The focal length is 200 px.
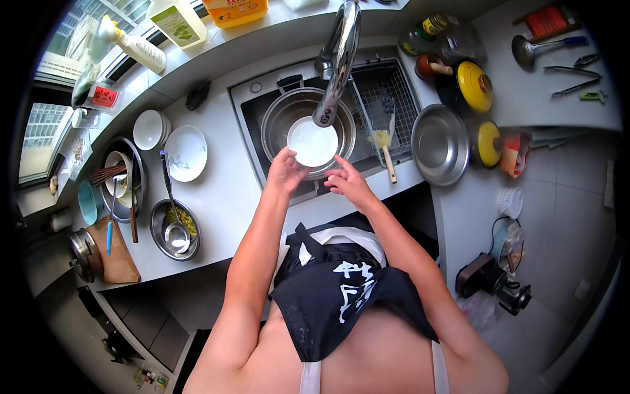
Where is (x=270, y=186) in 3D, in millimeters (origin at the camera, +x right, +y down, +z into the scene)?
(-117, -6, 449)

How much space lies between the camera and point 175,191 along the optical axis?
0.566m

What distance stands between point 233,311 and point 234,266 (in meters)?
0.110

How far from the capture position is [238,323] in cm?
22.2

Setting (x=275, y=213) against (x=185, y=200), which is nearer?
(x=275, y=213)

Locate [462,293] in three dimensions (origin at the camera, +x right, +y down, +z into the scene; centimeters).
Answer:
(73.5, 54.8, 76.1)

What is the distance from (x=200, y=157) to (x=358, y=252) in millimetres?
536

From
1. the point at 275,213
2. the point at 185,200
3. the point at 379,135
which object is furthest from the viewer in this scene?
the point at 379,135

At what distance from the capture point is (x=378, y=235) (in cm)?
43.1

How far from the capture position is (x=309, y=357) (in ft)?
0.544

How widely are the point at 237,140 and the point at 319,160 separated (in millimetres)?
280

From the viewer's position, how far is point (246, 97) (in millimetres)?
579

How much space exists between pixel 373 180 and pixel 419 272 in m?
0.390

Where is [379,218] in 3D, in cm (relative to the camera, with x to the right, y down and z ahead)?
(12.5, 6.5, 42.4)

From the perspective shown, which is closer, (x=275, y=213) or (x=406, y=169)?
(x=275, y=213)

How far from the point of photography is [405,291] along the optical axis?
27.1cm

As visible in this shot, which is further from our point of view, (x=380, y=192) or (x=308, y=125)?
(x=380, y=192)

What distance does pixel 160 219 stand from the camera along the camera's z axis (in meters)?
0.553

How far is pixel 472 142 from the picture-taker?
611 mm

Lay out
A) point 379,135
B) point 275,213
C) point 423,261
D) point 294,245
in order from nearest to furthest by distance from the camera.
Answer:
point 423,261 → point 275,213 → point 294,245 → point 379,135

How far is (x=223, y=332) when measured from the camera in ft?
0.656

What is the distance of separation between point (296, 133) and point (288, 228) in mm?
273

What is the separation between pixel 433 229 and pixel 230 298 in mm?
915
